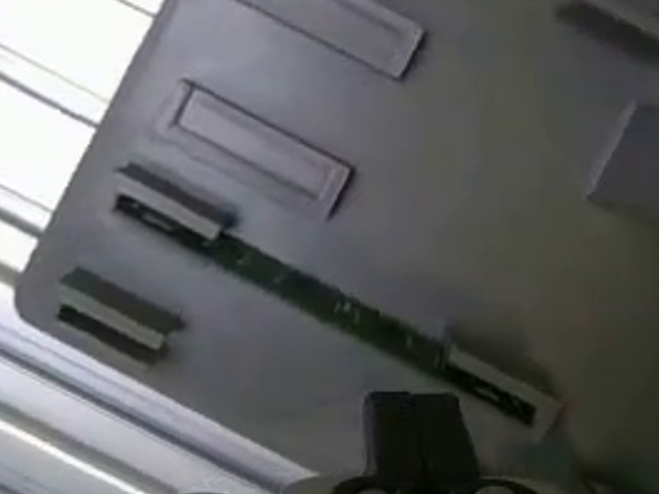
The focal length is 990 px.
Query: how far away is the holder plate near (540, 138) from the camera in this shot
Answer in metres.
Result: Around 0.299 m.
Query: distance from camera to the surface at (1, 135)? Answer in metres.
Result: Around 0.309 m.
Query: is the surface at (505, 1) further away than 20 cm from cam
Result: Yes.
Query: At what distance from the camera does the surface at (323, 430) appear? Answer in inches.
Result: Around 12.3 in.
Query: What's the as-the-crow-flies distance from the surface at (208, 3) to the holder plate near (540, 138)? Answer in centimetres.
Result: Around 11.0 cm.
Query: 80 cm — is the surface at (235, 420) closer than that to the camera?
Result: Yes.
